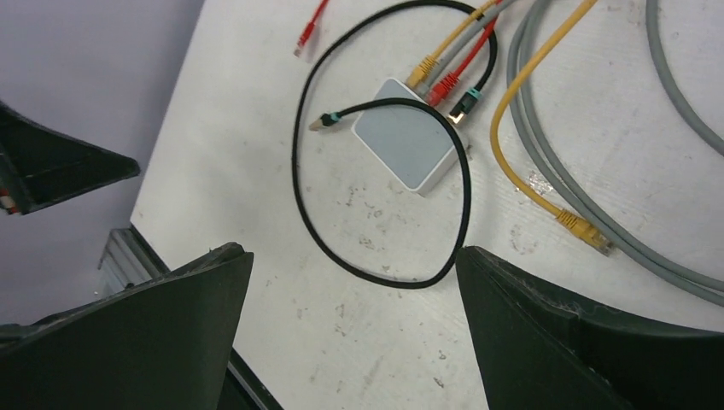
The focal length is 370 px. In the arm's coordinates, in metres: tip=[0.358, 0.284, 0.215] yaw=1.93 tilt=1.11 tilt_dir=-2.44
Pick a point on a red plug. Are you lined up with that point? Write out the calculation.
Red plug: pixel (443, 87)
Where the gripper would land if it went straight down: (489, 251)
Gap right in the picture: about -0.027 m
Gap up in the picture: about 0.146 m
Picture right, in the arm's axes = (cos(yaw), sin(yaw)) = (cos(1.93), sin(1.93)) = (-0.352, 0.936)
Picture up, in the arm's axes = (-sin(yaw), cos(yaw)) = (-0.936, -0.352)
Move = gap right * picture right + gap up * picture up = -0.027 * (-0.352, 0.936) + 0.146 * (-0.936, -0.352) = (-0.127, -0.077) m
New position = tip + move = (0.358, 0.284) + (-0.127, -0.077) = (0.231, 0.207) m
Length of the move = sqrt((-0.127)^2 + (-0.077)^2) = 0.149 m
Lined up (within 0.02 m)? 0.149 >= 0.02, so no
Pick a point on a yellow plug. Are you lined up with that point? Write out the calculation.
Yellow plug: pixel (584, 231)
Where the gripper would land if it went straight down: (489, 251)
Gap right in the picture: about 0.072 m
Gap up in the picture: about 0.013 m
Picture right, in the arm's axes = (cos(yaw), sin(yaw)) = (cos(1.93), sin(1.93)) = (-0.352, 0.936)
Picture up, in the arm's axes = (-sin(yaw), cos(yaw)) = (-0.936, -0.352)
Move = gap right * picture right + gap up * picture up = 0.072 * (-0.352, 0.936) + 0.013 * (-0.936, -0.352) = (-0.038, 0.063) m
New position = tip + move = (0.358, 0.284) + (-0.038, 0.063) = (0.320, 0.347) m
Length of the move = sqrt((-0.038)^2 + 0.063^2) = 0.074 m
Lined up (within 0.02 m)? 0.074 >= 0.02, so no
